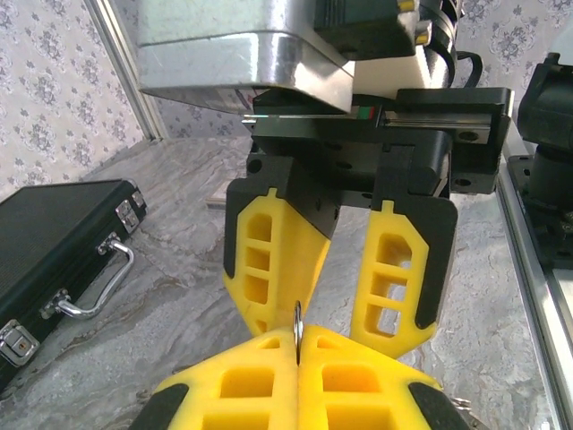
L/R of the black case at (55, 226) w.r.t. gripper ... left
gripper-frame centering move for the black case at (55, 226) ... 28.6 cm left and 11.9 cm down
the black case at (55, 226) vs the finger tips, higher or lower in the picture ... higher
